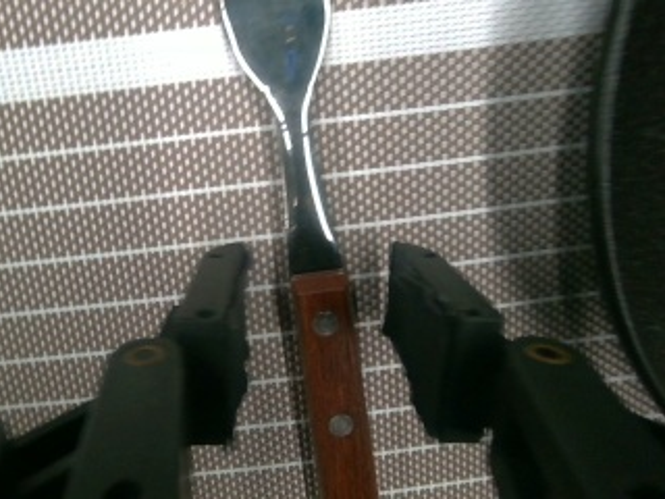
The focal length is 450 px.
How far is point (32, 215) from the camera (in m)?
0.109
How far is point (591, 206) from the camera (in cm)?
8.9
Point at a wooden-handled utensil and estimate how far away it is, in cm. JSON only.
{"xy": [277, 28], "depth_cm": 9.9}
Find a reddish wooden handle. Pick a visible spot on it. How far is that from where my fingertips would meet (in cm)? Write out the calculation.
Where the fingertips would meet: at (313, 275), depth ~ 11.2 cm
Reddish wooden handle: at (323, 296), depth ~ 10.0 cm
Ahead = object depth - fingertip depth = 10.0 - 11.2 = -1.2 cm
Right of the fingertips ~ 0.1 cm
Down from the fingertips ~ 0.4 cm
Total distance = sqrt(ahead**2 + right**2 + down**2) = sqrt((-1.2)**2 + 0.1**2 + 0.4**2) = 1.3 cm
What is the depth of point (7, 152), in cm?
10.6
